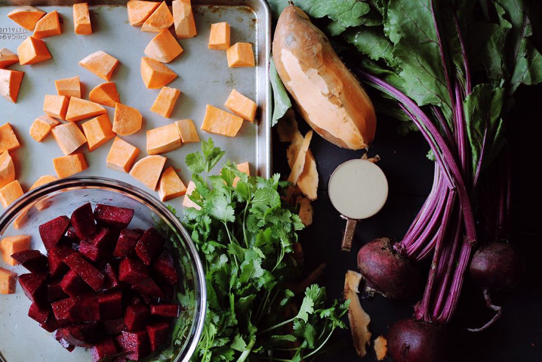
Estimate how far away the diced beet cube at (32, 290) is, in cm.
76.2
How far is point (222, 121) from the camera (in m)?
0.874
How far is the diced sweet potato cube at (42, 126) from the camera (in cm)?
86.7
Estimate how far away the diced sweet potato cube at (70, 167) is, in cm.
86.4
